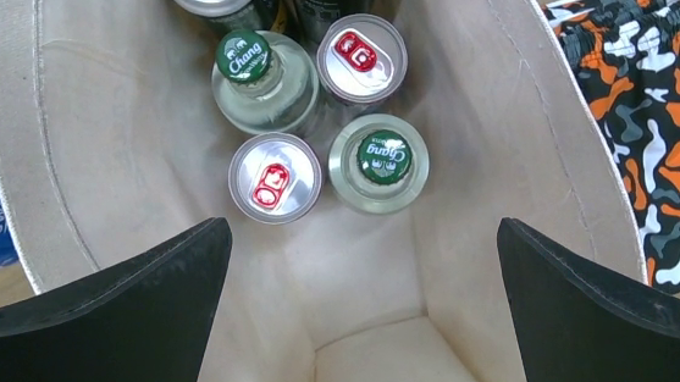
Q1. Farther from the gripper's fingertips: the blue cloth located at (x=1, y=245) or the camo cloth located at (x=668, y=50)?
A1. the camo cloth

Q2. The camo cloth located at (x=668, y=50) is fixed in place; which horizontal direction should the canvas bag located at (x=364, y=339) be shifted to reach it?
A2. right

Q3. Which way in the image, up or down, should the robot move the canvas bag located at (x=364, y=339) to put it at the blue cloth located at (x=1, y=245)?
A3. up

